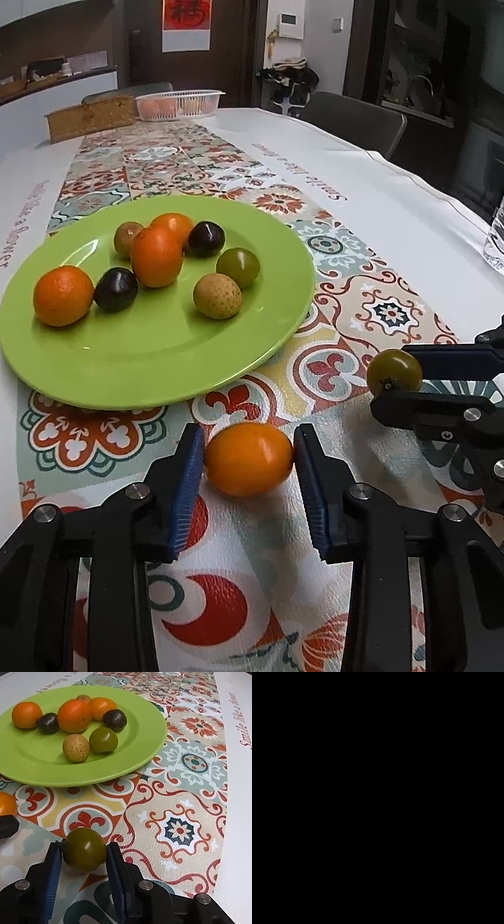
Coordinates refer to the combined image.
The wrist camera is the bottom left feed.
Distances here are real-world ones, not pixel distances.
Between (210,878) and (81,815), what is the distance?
0.374 feet

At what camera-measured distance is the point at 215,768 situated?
0.207 metres

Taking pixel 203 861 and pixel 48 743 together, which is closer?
pixel 203 861

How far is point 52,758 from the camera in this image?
18.5cm

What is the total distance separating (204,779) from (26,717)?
0.689 feet

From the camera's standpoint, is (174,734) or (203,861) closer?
(203,861)

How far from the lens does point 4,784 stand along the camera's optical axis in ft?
0.543

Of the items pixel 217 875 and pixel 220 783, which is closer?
pixel 217 875

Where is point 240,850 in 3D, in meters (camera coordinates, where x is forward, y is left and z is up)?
(0.148, -0.103, -0.045)

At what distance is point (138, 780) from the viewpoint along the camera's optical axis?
0.600ft

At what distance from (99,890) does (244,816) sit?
5.89 inches

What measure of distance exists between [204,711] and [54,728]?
0.247 m

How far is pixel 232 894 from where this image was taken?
12.4 cm

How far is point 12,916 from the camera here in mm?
51

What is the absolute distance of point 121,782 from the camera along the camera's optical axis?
180 mm

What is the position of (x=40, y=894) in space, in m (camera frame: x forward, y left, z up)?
(0.068, 0.033, -0.040)

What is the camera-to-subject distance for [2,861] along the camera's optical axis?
121 mm

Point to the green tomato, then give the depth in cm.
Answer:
[86,849], 10.3 cm
